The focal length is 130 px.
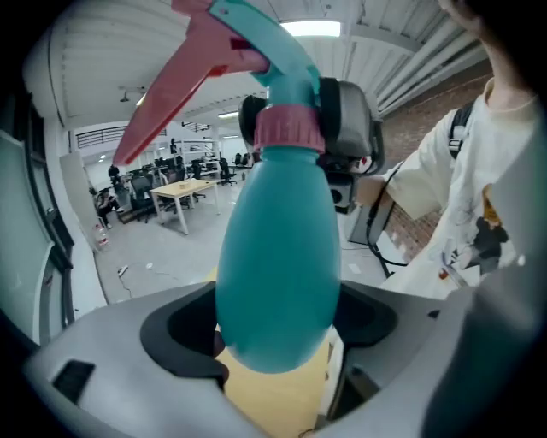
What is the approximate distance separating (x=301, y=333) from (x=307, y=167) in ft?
0.328

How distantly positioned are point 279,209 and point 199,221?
2.822m

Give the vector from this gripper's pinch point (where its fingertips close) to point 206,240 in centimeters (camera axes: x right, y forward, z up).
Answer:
(-108.3, 184.6, -29.7)

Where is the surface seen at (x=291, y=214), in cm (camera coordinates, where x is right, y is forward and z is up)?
(1.0, 6.5, 0.3)

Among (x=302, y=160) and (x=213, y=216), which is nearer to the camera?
(x=302, y=160)

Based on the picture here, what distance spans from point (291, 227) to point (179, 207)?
2.270 m

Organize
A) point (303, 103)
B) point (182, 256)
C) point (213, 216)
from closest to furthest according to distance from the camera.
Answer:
point (303, 103)
point (182, 256)
point (213, 216)

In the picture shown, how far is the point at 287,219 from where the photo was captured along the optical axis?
6.5cm

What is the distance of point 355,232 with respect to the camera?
83.12 inches

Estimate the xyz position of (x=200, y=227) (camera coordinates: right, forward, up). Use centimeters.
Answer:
(-135.5, 224.5, -16.3)

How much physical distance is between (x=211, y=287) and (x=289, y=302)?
2.15 inches

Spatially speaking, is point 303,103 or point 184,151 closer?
point 303,103

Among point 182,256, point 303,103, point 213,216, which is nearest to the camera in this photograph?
point 303,103

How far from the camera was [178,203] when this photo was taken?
5.690ft

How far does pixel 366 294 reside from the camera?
61mm

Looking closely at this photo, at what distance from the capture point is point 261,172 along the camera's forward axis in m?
0.072

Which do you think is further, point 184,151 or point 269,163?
point 184,151

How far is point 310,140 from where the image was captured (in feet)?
0.211

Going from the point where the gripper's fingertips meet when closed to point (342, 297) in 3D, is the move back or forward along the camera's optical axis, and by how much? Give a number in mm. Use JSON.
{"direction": "back", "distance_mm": 35}

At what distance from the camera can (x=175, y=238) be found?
191.6 cm

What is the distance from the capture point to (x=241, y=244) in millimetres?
68

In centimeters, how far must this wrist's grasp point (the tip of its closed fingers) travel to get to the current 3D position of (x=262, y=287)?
5.2

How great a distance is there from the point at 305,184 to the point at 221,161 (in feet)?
17.482

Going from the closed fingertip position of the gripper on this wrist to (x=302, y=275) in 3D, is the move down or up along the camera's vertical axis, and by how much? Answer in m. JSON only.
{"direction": "up", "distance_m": 0.024}

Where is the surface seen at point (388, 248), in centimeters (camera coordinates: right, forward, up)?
(192.0, 168.7, -48.4)

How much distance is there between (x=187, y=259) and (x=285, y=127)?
201.8cm

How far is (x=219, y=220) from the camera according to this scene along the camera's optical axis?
2548mm
